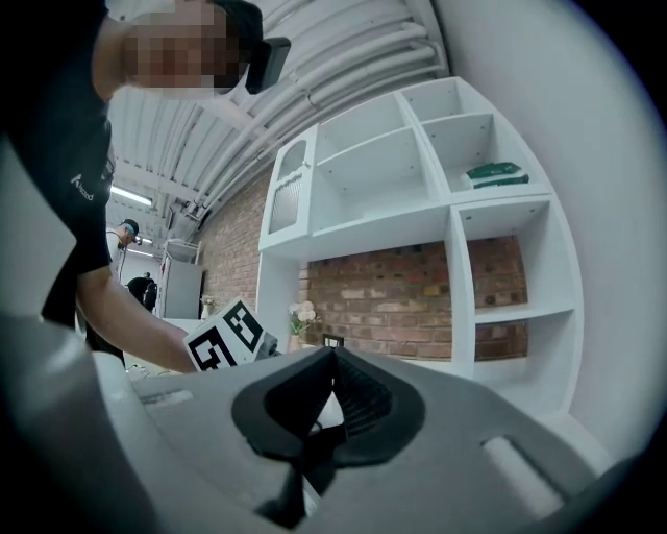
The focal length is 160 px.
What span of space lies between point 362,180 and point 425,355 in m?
0.797

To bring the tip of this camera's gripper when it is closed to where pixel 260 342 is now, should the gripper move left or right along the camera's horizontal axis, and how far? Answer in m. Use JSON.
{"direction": "left", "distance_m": 0.088}

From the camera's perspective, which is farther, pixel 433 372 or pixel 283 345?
pixel 283 345

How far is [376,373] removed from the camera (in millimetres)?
68

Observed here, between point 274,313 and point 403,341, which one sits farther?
point 274,313

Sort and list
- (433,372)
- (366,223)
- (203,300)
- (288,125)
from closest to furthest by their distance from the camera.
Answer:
(433,372)
(366,223)
(288,125)
(203,300)

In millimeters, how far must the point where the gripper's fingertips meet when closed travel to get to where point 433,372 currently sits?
71

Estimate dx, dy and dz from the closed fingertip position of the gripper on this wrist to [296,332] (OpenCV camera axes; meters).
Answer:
(-0.180, 0.269, 0.616)

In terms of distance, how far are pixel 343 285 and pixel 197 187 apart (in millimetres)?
3314

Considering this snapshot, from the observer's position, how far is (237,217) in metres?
1.727

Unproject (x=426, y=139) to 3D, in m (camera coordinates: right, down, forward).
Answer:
(0.277, -0.383, 0.358)

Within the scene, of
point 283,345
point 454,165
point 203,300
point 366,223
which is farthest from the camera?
point 203,300

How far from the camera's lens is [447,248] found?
0.448m

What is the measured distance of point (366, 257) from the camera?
742 millimetres

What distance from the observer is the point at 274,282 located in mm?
713

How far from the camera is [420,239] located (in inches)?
20.41

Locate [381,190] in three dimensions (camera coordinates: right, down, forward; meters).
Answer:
(0.219, -0.353, 0.676)

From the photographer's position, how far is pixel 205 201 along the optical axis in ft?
6.659

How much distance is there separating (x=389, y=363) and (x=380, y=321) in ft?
2.030

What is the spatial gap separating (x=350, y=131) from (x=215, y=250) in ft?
7.477

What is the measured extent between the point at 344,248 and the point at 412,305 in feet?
1.185

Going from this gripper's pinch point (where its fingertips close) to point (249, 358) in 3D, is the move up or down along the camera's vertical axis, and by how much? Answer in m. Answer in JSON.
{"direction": "down", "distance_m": 0.048}

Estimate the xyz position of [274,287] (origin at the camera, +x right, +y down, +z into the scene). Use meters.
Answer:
(-0.283, 0.100, 0.710)

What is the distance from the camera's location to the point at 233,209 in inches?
73.37

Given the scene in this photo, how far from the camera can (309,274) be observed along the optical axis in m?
0.913

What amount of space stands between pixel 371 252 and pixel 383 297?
0.215 metres

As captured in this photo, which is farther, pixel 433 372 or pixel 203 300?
pixel 203 300
